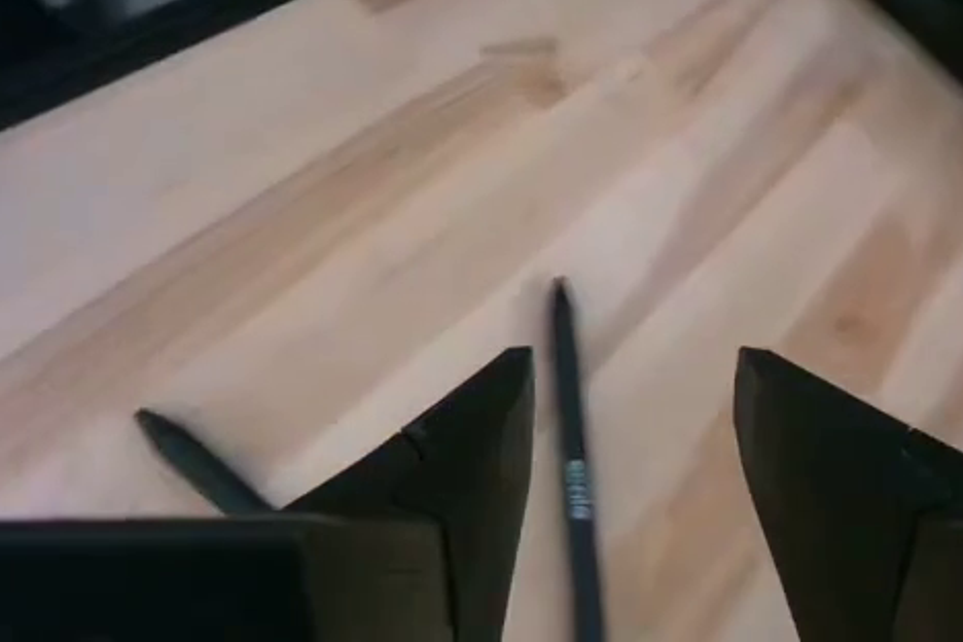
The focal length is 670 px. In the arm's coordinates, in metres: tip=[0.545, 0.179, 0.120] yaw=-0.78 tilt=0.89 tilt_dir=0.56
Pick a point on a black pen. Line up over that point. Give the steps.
Black pen: pixel (579, 501)
Where the gripper would land: (514, 501)
Error right in the image ≈ 0.021 m
Error up in the image ≈ 0.001 m
Image right, in the arm's axes = (cos(yaw), sin(yaw)) = (cos(-0.78), sin(-0.78)) = (0.711, -0.703)
Image up, in the arm's axes = (-sin(yaw), cos(yaw)) = (0.703, 0.711)
Move = error right · image right + error up · image up = 0.021 · (0.711, -0.703) + 0.001 · (0.703, 0.711) = (0.016, -0.014) m
Target = tip + move = (0.545, 0.179) + (0.016, -0.014) = (0.561, 0.165) m
Distance to move = √(0.016² + (-0.014)²) = 0.021 m
Lined up already (within 0.02 m)? 0.021 ≥ 0.02, so no
